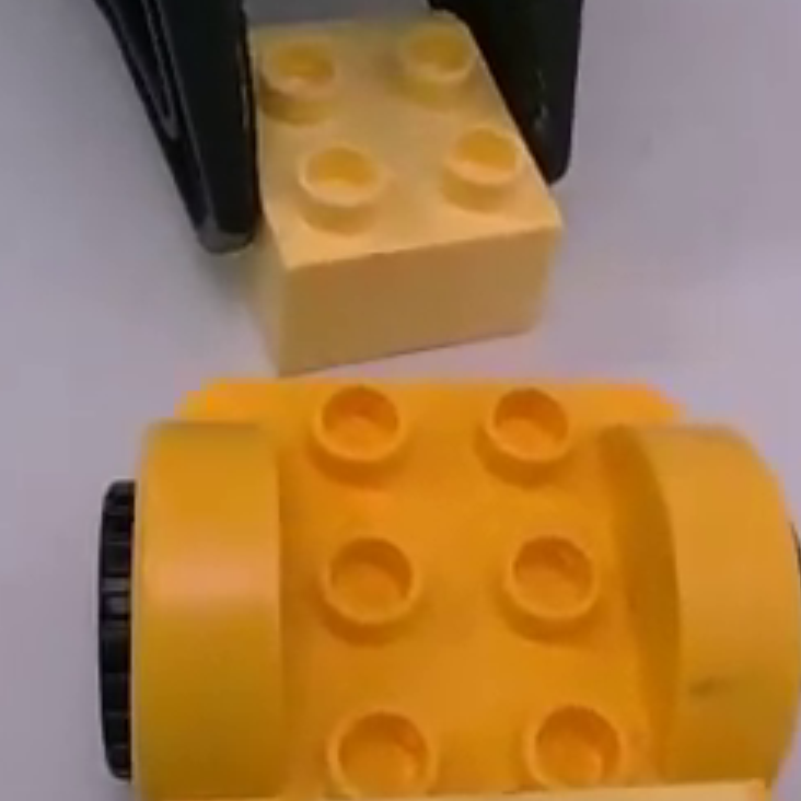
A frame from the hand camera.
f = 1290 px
Determine the physical width of the yellow block at [411, 221]. 3.1 cm wide.
